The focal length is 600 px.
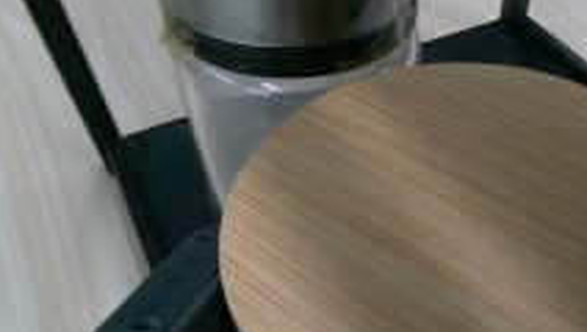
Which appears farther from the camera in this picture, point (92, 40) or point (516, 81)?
point (92, 40)

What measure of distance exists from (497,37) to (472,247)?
361 mm

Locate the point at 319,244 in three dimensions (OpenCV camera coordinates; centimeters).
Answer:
(0.4, 1.0, 8.0)

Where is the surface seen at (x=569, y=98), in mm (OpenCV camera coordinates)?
(47, -12, 97)

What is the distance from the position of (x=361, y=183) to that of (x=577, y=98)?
42 millimetres

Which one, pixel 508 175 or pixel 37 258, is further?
pixel 37 258

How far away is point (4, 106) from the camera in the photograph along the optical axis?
0.415m

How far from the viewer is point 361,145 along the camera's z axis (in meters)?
0.092

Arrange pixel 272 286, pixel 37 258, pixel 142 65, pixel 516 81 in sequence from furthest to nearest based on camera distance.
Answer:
pixel 142 65 > pixel 37 258 > pixel 516 81 > pixel 272 286

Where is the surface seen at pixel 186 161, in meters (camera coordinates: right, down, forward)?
(-0.055, -0.002, 0.341)

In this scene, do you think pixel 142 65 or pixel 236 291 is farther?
pixel 142 65

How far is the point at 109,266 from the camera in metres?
0.308

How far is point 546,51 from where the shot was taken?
383 millimetres

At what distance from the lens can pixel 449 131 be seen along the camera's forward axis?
9.2cm

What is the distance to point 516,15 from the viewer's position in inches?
15.89

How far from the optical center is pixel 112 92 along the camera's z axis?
40.8cm

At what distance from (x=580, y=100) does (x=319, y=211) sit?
0.160 feet

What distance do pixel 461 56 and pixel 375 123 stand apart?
0.320m

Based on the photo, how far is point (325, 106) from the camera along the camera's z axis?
10.2 cm

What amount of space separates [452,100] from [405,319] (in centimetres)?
4.4

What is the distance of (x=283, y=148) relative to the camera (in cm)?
9.5

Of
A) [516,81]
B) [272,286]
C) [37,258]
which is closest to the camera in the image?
[272,286]
